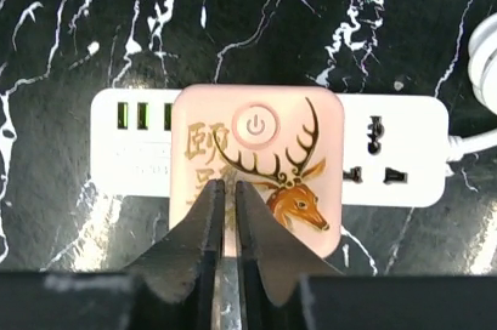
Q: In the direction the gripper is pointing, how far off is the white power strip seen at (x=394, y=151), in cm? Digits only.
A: 4.5
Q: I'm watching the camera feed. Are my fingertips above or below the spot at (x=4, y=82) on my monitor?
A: below
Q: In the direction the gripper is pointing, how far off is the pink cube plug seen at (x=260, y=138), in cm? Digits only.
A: 1.5
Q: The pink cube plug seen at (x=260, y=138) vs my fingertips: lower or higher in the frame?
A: higher
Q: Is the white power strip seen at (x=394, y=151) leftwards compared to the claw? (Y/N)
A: N
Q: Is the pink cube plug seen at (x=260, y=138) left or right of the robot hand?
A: right
